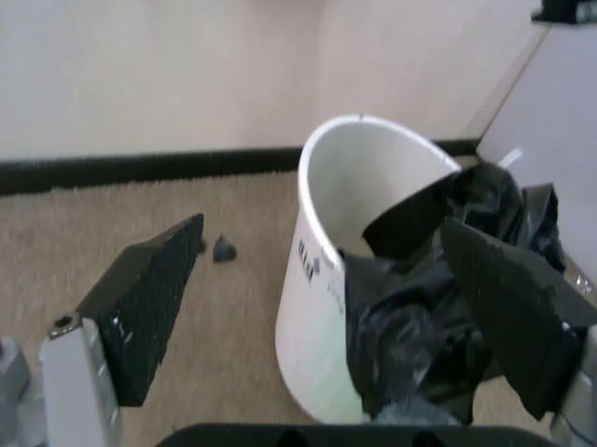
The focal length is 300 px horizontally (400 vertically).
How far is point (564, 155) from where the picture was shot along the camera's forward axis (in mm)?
817

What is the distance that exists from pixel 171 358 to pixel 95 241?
0.218 metres

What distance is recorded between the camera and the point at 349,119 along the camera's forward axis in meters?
0.405

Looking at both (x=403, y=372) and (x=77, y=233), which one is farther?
(x=77, y=233)

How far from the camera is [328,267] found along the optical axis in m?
0.288

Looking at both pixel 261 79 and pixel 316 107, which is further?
pixel 316 107

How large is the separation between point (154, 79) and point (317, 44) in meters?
0.310

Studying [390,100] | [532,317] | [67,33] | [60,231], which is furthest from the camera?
[390,100]

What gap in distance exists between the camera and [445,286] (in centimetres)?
23.7

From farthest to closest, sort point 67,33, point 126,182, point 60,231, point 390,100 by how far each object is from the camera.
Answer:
point 390,100 > point 126,182 > point 60,231 > point 67,33

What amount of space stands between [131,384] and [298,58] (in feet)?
1.948

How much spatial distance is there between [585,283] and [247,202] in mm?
894

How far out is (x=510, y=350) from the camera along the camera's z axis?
3.43 inches

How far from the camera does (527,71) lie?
879 millimetres

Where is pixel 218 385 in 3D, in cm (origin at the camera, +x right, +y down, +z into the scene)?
(-11.8, 18.1, 45.8)

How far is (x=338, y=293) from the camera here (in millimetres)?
292

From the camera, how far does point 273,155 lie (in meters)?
0.719

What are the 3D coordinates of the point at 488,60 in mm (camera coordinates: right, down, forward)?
(525, -339, 814)

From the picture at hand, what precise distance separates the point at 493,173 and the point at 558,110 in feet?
2.272

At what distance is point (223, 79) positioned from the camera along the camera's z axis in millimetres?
567

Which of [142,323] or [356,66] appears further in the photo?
[356,66]

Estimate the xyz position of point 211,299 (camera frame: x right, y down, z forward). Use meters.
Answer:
(-0.149, 0.096, 0.530)

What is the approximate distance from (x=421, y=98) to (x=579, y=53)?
0.406 meters
